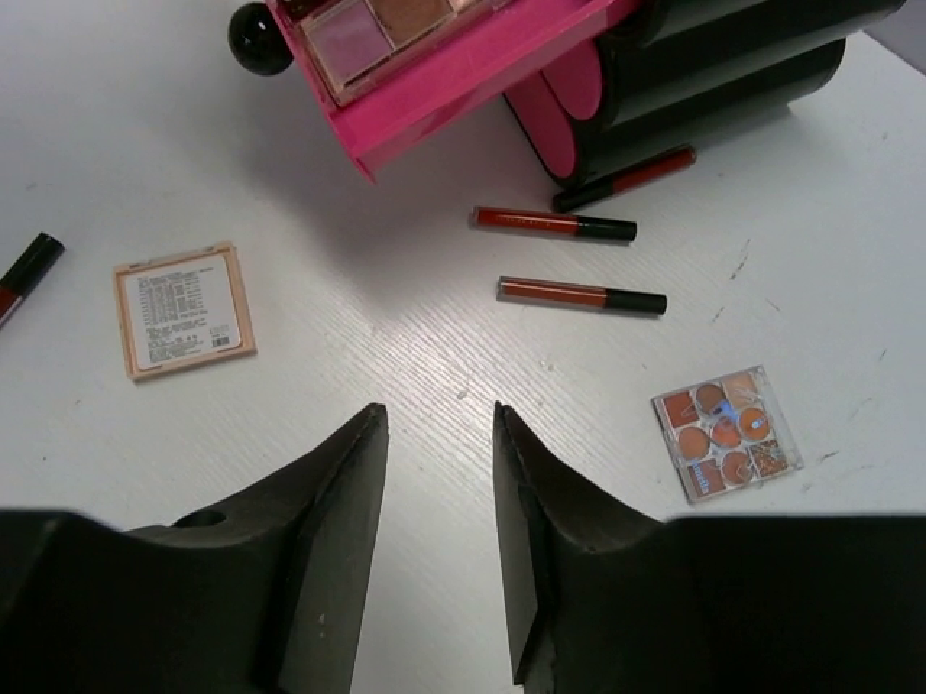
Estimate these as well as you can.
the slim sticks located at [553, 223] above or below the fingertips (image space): Above
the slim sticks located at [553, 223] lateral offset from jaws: Right 6.2 cm
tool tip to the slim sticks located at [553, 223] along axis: 20.9 cm
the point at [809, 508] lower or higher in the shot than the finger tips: Lower
